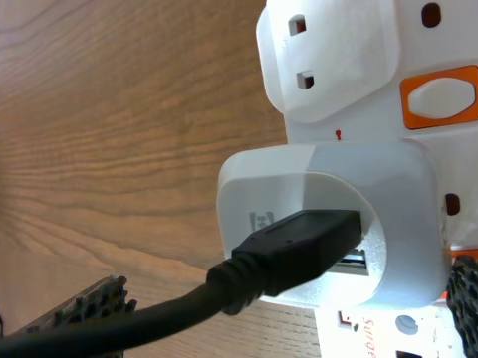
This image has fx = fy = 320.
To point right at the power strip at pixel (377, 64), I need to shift 0.031 m to the right and 0.062 m up.
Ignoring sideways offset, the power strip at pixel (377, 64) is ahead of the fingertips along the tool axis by 0.029 m.
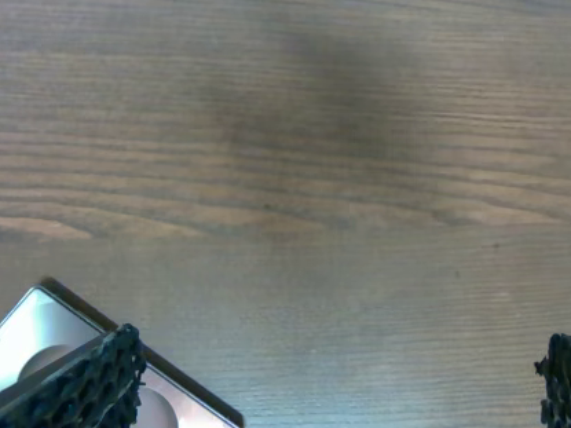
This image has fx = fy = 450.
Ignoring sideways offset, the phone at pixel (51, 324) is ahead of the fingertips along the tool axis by 0.142 m.
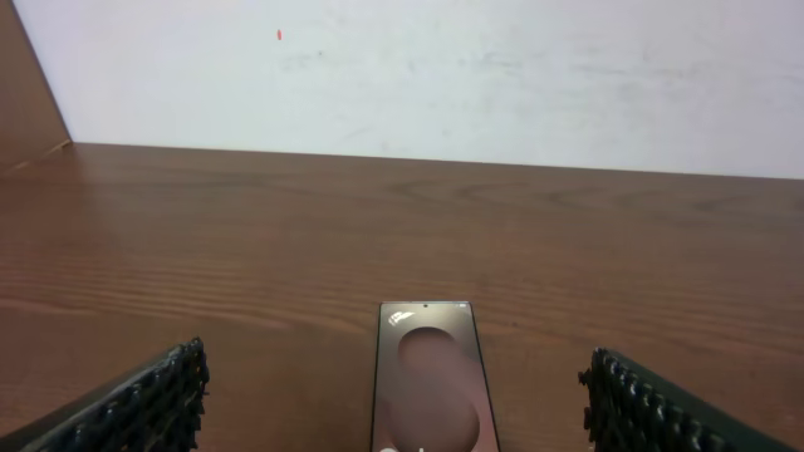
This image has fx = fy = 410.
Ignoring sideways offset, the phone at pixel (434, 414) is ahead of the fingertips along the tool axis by 0.113 m.
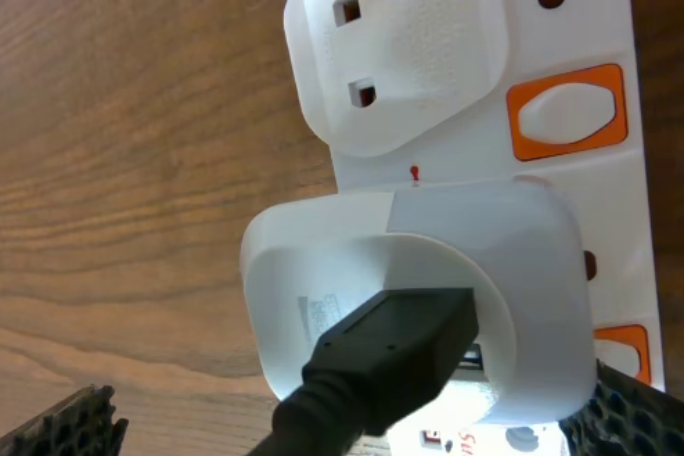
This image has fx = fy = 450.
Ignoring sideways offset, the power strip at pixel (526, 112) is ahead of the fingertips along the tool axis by 0.021 m.
